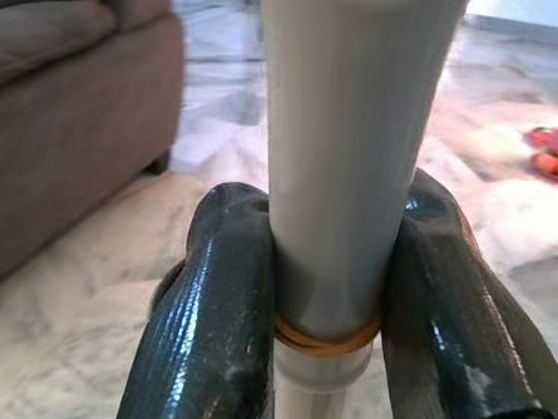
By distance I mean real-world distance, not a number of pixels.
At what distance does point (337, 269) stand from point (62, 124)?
102.5 cm

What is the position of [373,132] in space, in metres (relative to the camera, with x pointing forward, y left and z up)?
(0.063, -0.012, 0.010)

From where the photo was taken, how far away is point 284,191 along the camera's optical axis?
0.240ft

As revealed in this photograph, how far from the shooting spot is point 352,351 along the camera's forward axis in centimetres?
9.4

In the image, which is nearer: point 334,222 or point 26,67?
point 334,222

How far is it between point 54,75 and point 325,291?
99.5 cm

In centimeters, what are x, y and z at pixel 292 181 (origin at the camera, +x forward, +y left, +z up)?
(7.0, -0.2, 0.4)

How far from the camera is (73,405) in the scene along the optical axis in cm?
94.0

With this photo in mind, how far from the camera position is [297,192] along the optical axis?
0.233 feet

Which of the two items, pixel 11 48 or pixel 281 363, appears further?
pixel 11 48

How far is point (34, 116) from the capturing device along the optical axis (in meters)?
0.930

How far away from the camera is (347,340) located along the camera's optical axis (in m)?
0.090

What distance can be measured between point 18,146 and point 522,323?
1005mm

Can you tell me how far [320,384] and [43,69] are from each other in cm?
97.5

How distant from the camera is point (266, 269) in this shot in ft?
0.236

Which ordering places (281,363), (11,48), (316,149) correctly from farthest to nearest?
1. (11,48)
2. (281,363)
3. (316,149)

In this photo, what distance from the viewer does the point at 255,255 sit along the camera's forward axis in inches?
2.84

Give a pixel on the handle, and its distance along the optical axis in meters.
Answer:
(326,169), 0.066 meters
